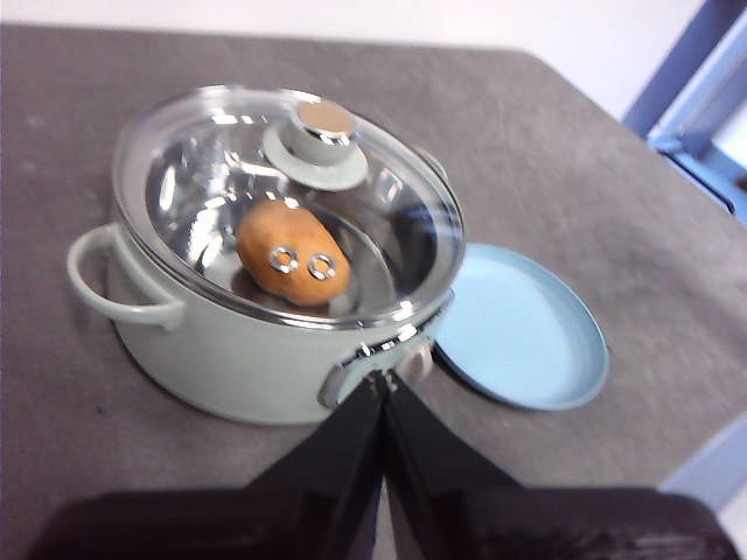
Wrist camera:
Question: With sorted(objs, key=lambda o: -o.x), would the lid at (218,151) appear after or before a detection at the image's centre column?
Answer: after

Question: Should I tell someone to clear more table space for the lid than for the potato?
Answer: yes

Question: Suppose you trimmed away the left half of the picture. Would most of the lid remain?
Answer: no

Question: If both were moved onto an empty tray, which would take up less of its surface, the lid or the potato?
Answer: the potato

